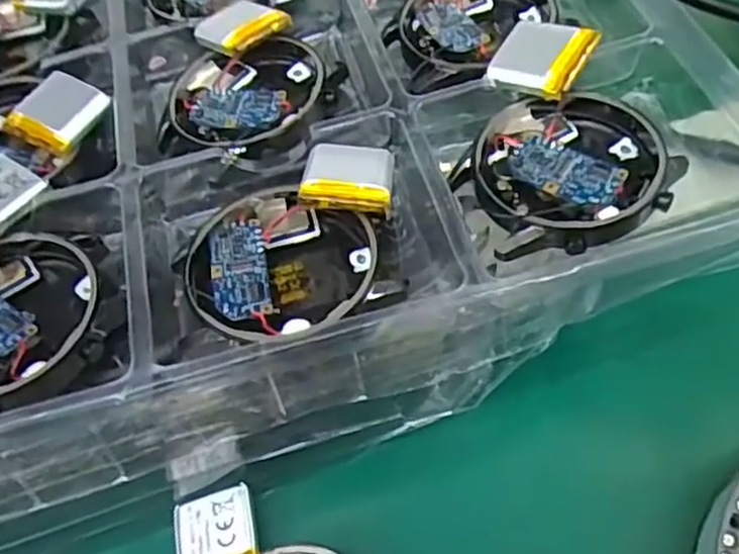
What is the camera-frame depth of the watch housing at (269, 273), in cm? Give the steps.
Edge pixels: (184, 263), (377, 263)
Actual span across the line of sight ≈ 4.5 cm
Apparent span = 377 − 184 = 193 px
Focal length ≈ 690 px
Depth = focal length × actual span ÷ apparent span = 690 × 4.5 ÷ 193 = 16.1 cm
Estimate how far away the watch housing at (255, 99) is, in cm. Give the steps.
Edge pixels: (165, 111), (325, 72)
Actual span across the line of sight ≈ 4.7 cm
Apparent span = √((325 − 165)² + (111 − 72)²) = 165 px
Depth = focal length × actual span ÷ apparent span = 690 × 4.7 ÷ 165 = 19.7 cm
